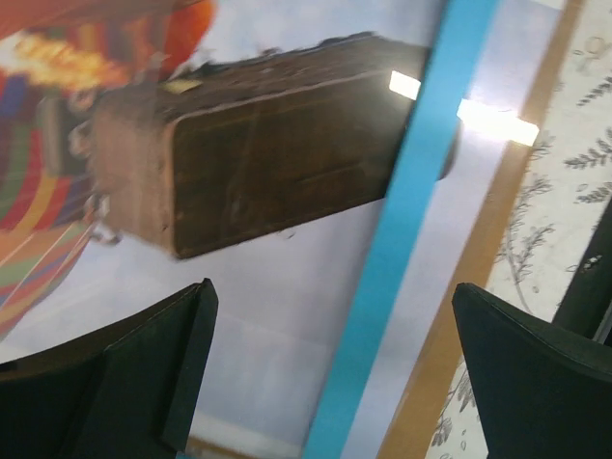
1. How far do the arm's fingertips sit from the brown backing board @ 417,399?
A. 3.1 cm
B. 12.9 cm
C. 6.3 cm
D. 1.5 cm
B
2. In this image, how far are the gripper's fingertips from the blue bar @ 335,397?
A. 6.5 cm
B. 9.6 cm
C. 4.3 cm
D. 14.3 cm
B
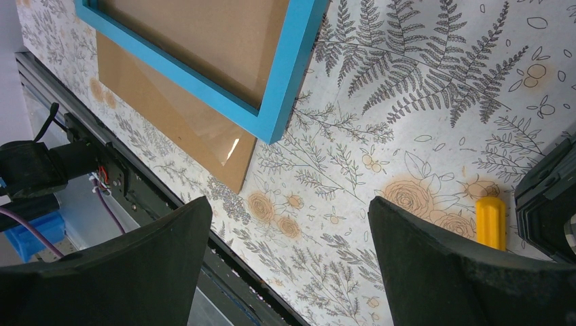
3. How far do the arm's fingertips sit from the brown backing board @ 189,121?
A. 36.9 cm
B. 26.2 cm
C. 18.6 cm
B
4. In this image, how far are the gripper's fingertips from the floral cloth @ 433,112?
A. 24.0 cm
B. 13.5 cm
B
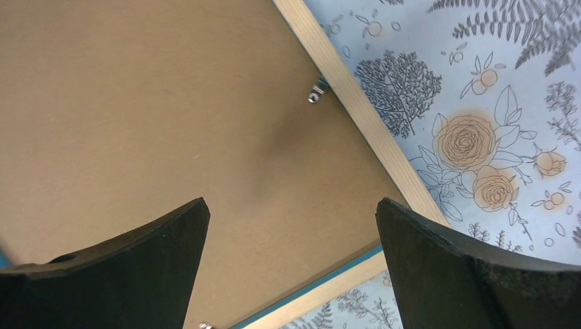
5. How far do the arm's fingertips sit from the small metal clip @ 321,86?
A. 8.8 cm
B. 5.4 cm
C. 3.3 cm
A
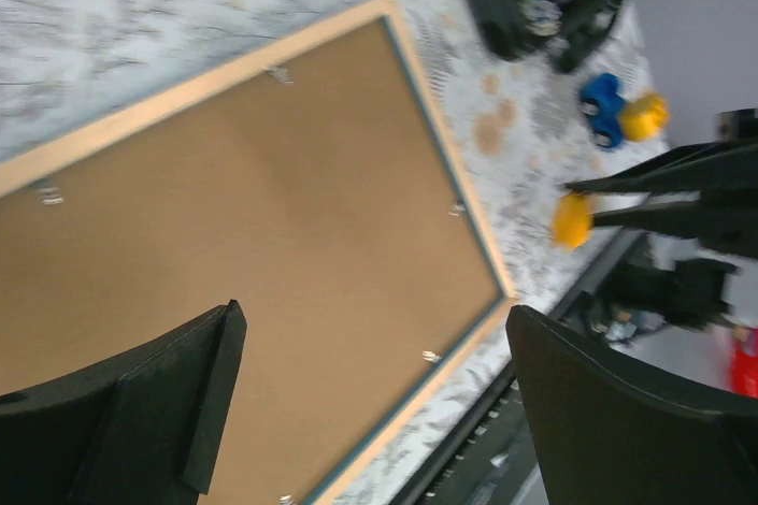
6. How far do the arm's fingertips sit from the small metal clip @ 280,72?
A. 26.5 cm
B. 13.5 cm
A
